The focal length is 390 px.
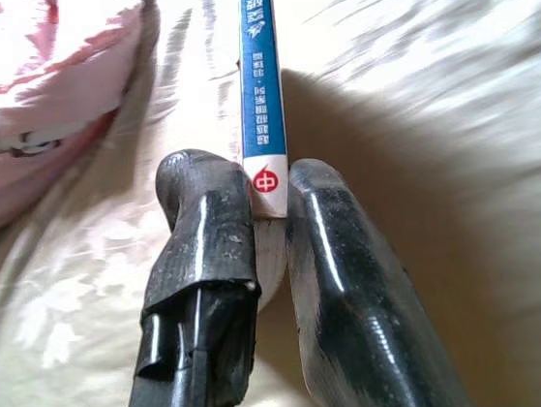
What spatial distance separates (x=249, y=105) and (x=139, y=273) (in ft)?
0.640

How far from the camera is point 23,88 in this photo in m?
0.317

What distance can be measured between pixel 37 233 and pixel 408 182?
32.0cm

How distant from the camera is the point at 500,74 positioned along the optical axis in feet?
0.692

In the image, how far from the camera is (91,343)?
0.257 m

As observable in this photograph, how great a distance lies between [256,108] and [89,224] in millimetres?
265

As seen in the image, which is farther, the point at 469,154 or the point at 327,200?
the point at 469,154

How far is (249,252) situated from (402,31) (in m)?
0.255

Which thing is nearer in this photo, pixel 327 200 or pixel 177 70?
pixel 327 200

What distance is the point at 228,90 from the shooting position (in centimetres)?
32.2

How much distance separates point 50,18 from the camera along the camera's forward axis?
0.551m

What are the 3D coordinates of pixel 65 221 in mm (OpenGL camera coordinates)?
(-183, -16, -338)

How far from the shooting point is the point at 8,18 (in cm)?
69.2

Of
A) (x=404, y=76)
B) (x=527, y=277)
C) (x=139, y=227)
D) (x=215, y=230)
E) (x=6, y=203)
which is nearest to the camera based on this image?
(x=215, y=230)

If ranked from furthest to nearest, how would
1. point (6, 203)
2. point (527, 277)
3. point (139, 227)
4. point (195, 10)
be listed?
point (195, 10) > point (6, 203) > point (139, 227) > point (527, 277)

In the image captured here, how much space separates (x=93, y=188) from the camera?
1.123 ft

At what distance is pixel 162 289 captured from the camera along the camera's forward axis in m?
0.061

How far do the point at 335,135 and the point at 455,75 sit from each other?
0.252ft

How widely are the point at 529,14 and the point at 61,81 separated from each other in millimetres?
343

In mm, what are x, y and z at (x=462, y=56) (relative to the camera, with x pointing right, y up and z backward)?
(114, 87, -229)

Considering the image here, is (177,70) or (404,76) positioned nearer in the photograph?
(404,76)

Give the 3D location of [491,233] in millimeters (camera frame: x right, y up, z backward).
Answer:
(99, -13, -176)

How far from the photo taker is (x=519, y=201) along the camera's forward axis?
176 mm
